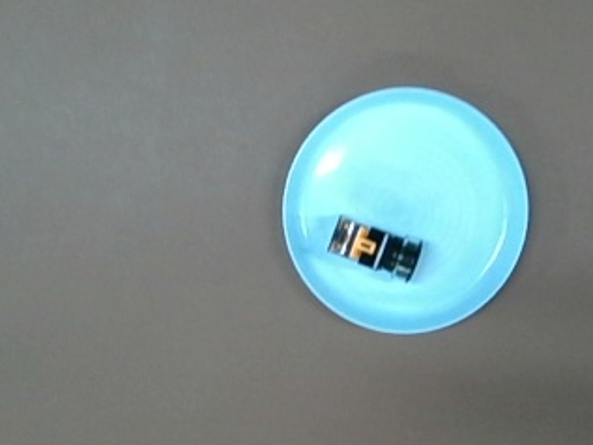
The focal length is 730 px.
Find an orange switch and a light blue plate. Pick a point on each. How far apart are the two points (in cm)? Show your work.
Orange switch: pixel (375, 245), depth ≈ 53.6 cm
Light blue plate: pixel (449, 163), depth ≈ 55.9 cm
Offset in the image plane ≈ 8.7 cm
Depth offset = 55.9 - 53.6 = 2.3 cm
Distance = sqrt(offset in the image plane^2 + depth offset^2) = sqrt(8.7^2 + 2.3^2) = 9.0 cm
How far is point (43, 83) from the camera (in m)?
0.573
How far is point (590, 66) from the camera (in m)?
0.551
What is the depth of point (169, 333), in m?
0.590
